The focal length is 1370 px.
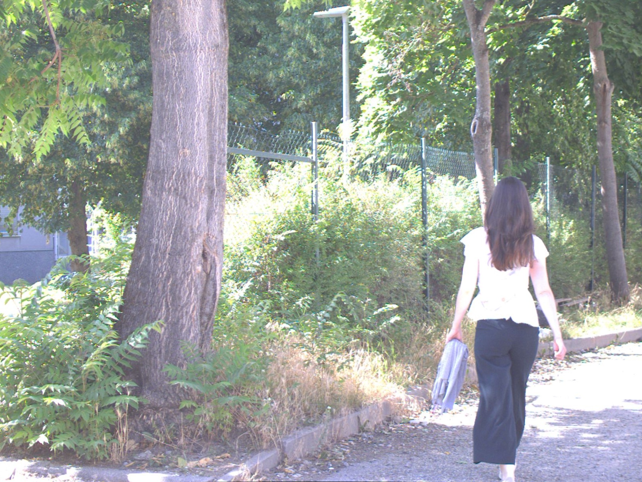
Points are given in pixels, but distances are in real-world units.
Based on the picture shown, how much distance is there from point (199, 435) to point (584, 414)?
335 centimetres

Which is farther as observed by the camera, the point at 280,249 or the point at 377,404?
the point at 280,249

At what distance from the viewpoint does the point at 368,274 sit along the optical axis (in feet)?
39.7

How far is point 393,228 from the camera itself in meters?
13.0

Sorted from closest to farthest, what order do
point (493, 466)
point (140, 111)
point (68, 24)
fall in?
1. point (493, 466)
2. point (68, 24)
3. point (140, 111)

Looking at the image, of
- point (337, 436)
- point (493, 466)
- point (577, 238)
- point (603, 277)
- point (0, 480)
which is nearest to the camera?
point (493, 466)

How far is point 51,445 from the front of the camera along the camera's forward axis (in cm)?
776

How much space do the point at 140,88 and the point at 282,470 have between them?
16.1 m

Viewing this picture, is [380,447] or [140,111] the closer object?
[380,447]

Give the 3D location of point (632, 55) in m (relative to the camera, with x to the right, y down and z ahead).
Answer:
(4.25, -2.51, 18.78)

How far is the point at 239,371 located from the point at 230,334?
90 cm

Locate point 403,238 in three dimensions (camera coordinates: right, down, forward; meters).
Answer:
(0.78, -0.02, 12.93)

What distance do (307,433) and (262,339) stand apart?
641mm

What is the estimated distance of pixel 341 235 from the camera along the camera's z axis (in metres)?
11.4

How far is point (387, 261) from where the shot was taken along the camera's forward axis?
12.3 meters

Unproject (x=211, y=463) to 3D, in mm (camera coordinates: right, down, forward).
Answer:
(-615, 1241, 7719)

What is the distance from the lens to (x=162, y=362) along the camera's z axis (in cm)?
815

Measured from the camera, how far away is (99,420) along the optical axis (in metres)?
7.76

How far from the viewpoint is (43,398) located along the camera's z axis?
7915mm

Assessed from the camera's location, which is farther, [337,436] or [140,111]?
[140,111]

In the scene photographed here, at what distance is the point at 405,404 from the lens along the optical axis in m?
9.60

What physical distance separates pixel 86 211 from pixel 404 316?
1456 cm

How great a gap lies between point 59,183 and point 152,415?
624 inches
